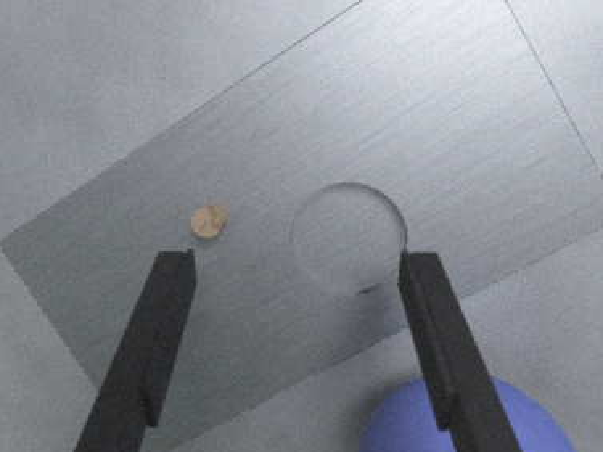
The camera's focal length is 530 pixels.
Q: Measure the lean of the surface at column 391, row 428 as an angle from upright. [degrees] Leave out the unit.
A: 14
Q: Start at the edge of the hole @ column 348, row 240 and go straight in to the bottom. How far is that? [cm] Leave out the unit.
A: 0.4
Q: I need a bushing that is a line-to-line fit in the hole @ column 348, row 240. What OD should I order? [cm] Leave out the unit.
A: 3.3
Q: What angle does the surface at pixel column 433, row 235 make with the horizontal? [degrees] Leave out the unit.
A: 0
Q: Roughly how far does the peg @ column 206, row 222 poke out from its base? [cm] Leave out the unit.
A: 0.8
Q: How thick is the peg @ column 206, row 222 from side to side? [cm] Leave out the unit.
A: 0.9
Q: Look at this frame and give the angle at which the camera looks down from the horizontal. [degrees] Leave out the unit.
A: 78
